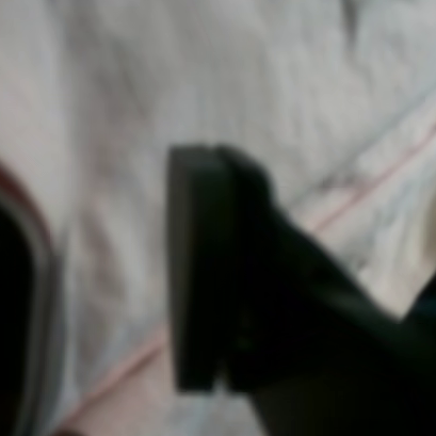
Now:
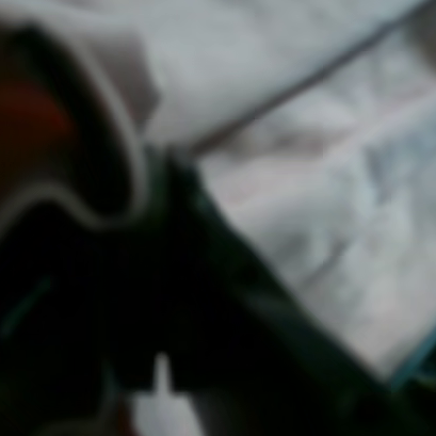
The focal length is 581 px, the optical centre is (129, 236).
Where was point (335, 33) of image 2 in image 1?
[399, 103]
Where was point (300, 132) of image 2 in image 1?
[359, 173]
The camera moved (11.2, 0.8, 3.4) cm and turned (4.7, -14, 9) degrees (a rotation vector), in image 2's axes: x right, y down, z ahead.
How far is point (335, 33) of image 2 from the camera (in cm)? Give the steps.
In image 1: (399, 103)
Lens distortion: small
With the camera's turn undone = (399, 103) rotated by (-4.7, 14, -9) degrees = (564, 78)
Shift in x = 564 - 335 = 229 px
Pixels from centre = 564 - 129 = 435 px
Depth = (focal length × move right - pixels from centre × move ahead) / shift = (581 × 11.2 - 435 × 3.4) / 229 = (6507.2 - 1479) / 229 = 5028.2 / 229 = 22.0 cm
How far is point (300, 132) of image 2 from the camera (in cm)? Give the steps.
In image 1: (359, 173)
Lens distortion: small
With the camera's turn undone = (359, 173) rotated by (-4.7, 14, -9) degrees = (530, 164)
Shift in x = 530 - 300 = 230 px
Pixels from centre = 530 - 129 = 401 px
Depth = (focal length × move right - pixels from centre × move ahead) / shift = (581 × 11.2 - 401 × 3.4) / 230 = (6507.2 - 1363.4) / 230 = 5143.8 / 230 = 22.4 cm
